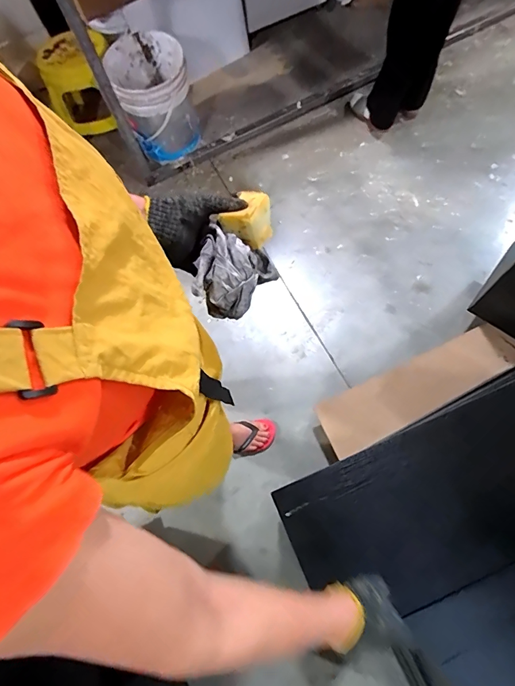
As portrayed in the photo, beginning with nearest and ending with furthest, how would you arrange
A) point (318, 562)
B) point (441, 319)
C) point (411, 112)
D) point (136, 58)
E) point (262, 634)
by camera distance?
point (262, 634)
point (318, 562)
point (441, 319)
point (136, 58)
point (411, 112)

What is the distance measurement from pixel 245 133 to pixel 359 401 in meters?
1.328

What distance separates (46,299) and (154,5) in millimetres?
2020

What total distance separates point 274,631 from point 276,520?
0.942 metres

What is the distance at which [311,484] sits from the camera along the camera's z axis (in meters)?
0.838

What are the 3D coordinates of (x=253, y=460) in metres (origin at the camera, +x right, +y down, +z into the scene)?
(-0.014, 0.385, 1.277)

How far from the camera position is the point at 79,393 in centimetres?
21.9

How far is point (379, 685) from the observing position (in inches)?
44.20

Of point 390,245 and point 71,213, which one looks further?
point 390,245

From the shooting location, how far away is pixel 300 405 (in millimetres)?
1341

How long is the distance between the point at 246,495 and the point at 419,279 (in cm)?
100.4

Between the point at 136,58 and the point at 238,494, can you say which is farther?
the point at 136,58

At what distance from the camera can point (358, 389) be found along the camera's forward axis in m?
1.337

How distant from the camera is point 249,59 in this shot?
2033 millimetres

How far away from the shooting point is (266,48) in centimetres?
203.9

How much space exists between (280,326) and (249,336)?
4.70 inches

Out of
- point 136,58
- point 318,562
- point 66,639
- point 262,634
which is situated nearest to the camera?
point 66,639

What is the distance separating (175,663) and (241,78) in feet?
7.708

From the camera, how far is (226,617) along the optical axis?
0.320m

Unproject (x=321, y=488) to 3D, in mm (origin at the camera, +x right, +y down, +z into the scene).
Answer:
(139, 315, 842)

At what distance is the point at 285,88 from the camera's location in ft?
6.140

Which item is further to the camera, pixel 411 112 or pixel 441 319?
pixel 411 112

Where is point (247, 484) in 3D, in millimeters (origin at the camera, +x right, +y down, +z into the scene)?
(-33, 465, 1283)
